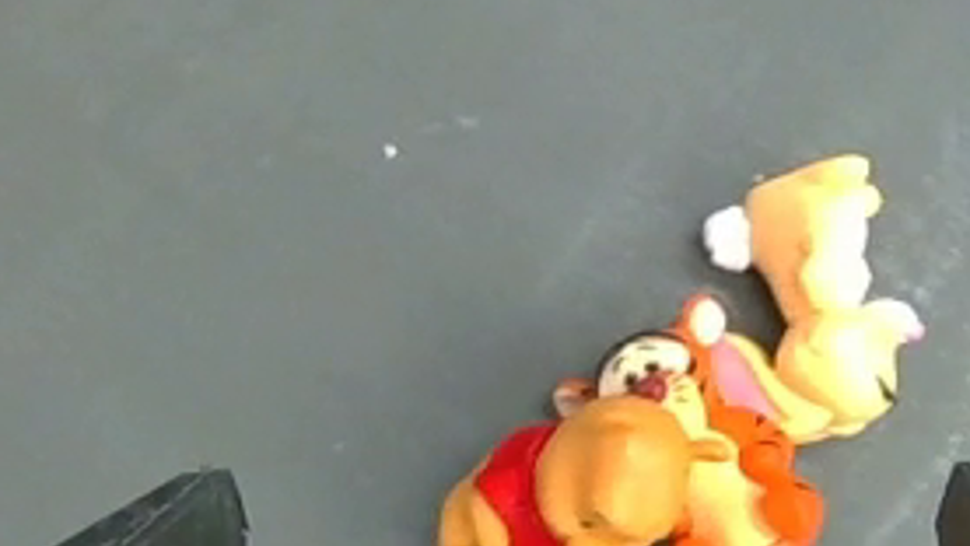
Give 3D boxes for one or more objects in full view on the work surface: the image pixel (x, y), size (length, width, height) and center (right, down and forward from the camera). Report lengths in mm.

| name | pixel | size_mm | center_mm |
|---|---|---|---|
| yellow toy figurine | [831, 372] | [48, 31, 24] | [60, 7, 251] |

